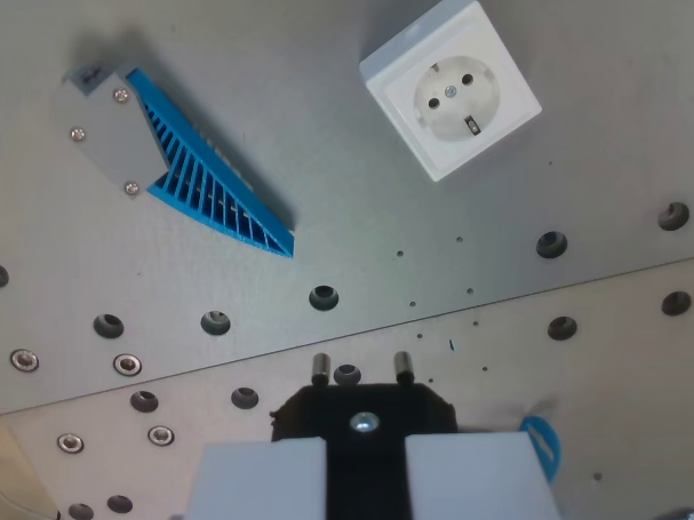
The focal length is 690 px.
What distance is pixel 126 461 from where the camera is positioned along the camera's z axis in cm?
48.0

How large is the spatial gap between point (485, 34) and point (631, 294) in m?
0.203

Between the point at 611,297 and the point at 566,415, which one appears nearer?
the point at 611,297

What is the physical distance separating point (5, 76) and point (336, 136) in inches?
6.83

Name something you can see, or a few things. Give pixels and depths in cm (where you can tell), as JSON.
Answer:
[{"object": "grey screwed plate", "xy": [198, 168], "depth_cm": 36.1}, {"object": "blue cable", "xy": [542, 441]}, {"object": "white socket", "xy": [451, 84], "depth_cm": 33.6}, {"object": "table", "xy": [324, 125], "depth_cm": 37.7}]

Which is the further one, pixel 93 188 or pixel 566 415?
pixel 566 415

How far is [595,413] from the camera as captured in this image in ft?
1.538

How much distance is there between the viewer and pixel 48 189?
0.391 m

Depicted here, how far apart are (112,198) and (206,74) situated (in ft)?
0.295

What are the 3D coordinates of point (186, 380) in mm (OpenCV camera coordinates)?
(-104, 78, 450)

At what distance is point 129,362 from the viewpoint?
44.3 cm

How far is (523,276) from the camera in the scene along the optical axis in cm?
42.1

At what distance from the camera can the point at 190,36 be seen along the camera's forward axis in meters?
0.356

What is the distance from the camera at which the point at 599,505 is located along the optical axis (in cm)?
50.6

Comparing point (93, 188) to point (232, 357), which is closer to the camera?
point (93, 188)

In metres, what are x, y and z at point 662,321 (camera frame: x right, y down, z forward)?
(0.198, 0.039, 0.438)

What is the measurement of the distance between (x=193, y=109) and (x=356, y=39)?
3.66 inches

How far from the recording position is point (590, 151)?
15.27 inches
